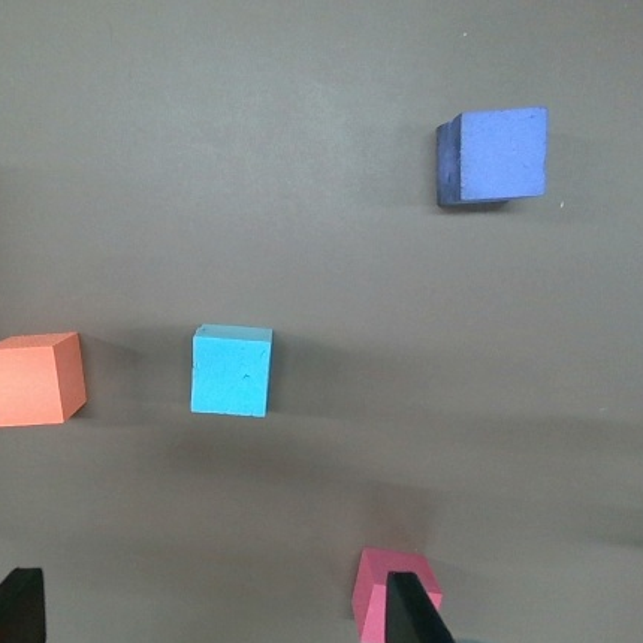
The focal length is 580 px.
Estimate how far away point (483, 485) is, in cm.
51.8
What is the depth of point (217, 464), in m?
0.520
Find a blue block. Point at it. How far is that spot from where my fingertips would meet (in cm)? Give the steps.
Where the fingertips would meet: pixel (218, 584), depth ≈ 16.4 cm
Blue block: pixel (491, 150), depth ≈ 39.9 cm
Ahead = object depth − fingertip depth = 39.9 − 16.4 = 23.5 cm
Right of the fingertips ≈ 17.4 cm
Down from the fingertips ≈ -21.1 cm
Distance = √(ahead² + right² + down²) = √(23.5² + 17.4² + (-21.1)²) = 36.1 cm
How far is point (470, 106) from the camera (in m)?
0.447
